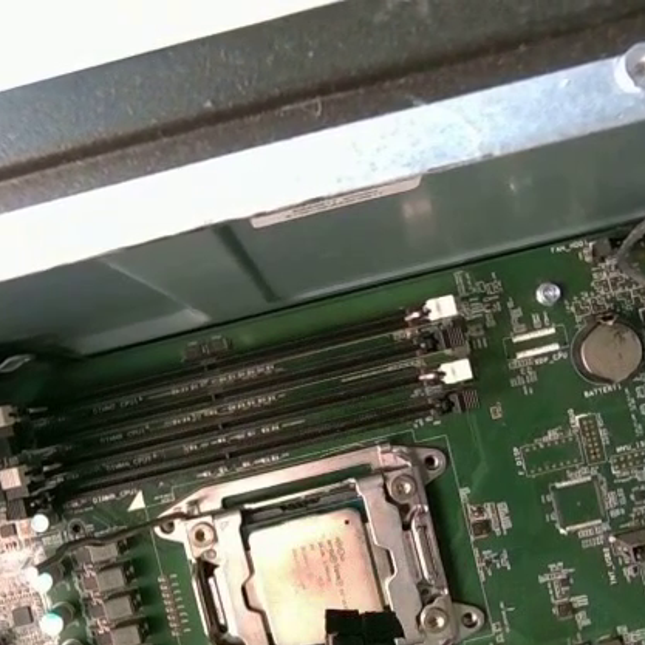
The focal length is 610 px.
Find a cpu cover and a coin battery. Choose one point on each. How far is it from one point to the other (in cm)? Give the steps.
Cpu cover: pixel (406, 542), depth ≈ 20.3 cm
Coin battery: pixel (607, 348), depth ≈ 20.2 cm
Offset across the image ≈ 9.3 cm
Depth offset = 20.3 − 20.2 = 0.1 cm
Distance = √(offset across the image² + depth offset²) = √(9.3² + 0.1²) = 9.3 cm
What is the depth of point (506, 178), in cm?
11.9
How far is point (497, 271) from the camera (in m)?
0.209
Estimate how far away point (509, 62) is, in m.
0.061
